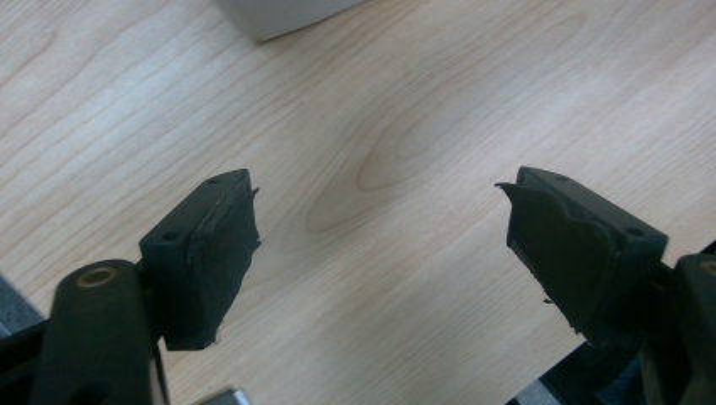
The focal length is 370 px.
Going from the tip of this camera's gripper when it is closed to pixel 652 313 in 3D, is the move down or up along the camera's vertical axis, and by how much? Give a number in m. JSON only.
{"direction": "down", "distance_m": 0.026}

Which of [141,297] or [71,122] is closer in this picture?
[141,297]

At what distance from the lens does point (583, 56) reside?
0.162m

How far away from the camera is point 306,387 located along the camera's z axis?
6.83 inches

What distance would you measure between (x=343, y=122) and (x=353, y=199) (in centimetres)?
3.4

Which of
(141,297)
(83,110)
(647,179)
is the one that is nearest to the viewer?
(141,297)

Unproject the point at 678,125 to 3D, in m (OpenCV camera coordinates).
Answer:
(0.149, -0.036, 0.169)

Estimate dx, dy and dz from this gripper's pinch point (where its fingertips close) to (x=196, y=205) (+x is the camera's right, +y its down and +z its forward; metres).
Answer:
(-0.043, 0.005, -0.022)

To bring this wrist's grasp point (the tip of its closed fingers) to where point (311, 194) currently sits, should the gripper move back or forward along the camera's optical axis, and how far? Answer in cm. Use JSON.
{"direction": "forward", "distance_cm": 5.4}

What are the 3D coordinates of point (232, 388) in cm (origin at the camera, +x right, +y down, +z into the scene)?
(-5.9, 8.7, 17.1)

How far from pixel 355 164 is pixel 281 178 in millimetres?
33

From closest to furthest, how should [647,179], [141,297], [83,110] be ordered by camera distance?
[141,297]
[83,110]
[647,179]

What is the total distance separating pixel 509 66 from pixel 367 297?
12.1 centimetres

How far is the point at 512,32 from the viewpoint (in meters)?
0.159

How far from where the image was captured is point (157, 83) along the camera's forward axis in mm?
151

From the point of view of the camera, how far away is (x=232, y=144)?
6.15 inches

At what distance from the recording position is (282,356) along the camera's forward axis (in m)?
0.171

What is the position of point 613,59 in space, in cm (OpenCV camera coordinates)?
(11.5, -6.4, 16.3)

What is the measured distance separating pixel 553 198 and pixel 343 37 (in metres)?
0.109

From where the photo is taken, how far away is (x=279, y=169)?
15.9 centimetres

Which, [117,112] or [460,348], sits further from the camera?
[460,348]

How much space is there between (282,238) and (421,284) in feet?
0.220

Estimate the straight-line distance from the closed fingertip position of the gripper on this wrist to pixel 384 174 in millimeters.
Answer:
56

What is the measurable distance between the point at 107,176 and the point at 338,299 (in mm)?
113

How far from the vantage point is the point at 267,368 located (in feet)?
0.560

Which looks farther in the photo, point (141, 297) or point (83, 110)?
point (83, 110)

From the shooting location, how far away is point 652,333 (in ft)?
0.232
